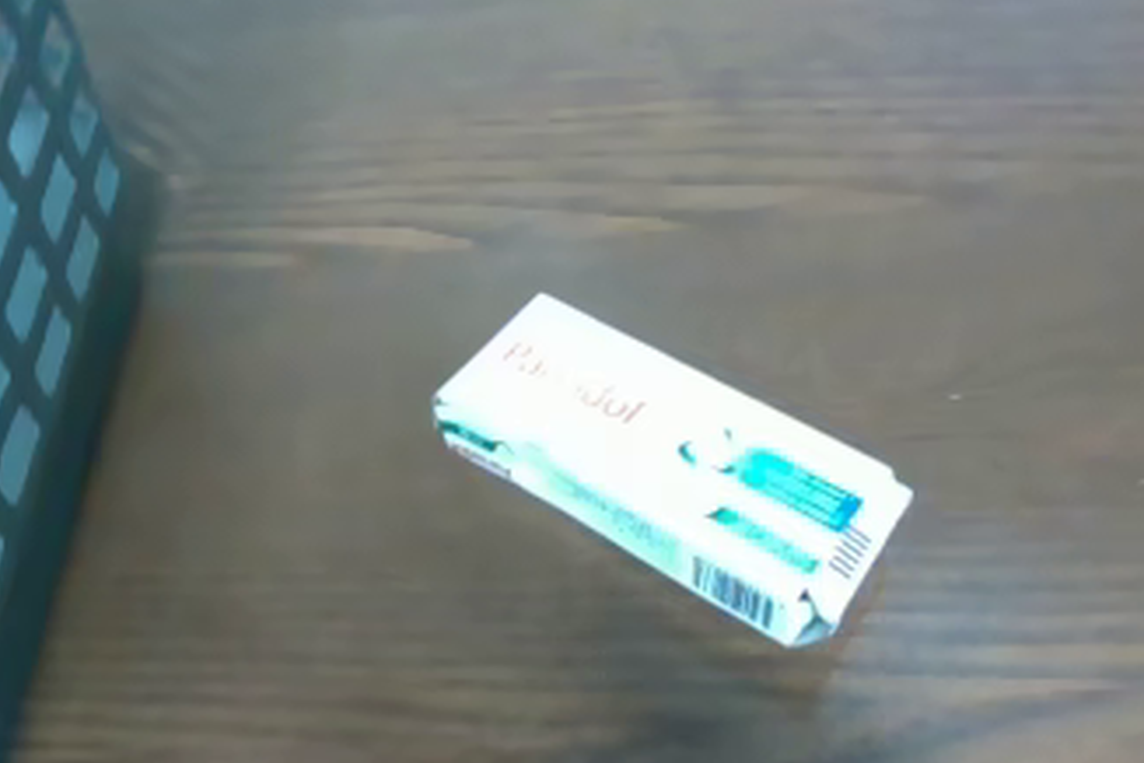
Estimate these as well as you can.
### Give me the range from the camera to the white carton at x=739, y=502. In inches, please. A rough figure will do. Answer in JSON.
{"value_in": 12}

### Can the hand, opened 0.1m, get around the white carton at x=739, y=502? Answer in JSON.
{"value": true}

